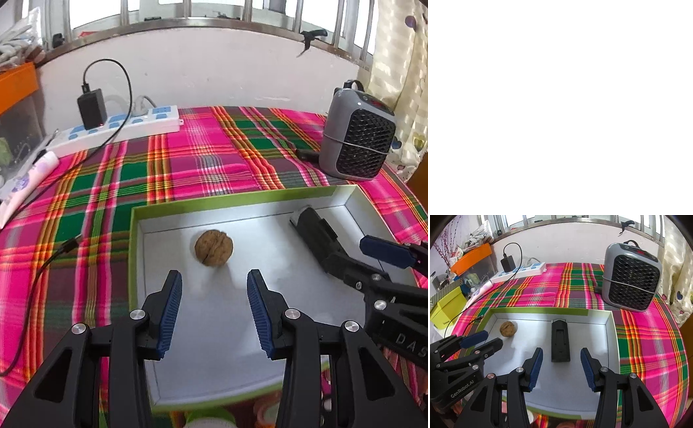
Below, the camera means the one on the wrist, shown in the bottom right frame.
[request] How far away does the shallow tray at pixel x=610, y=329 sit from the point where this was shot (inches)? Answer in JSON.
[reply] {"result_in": 5.4}
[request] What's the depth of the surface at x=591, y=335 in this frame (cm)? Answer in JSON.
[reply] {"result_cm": 15.8}
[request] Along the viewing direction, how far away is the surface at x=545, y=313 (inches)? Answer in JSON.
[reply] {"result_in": 6.6}
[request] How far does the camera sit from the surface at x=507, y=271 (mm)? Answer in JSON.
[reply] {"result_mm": 330}
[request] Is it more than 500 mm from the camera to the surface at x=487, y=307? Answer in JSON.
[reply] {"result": false}
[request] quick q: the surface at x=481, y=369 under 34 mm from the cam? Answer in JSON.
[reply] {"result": false}
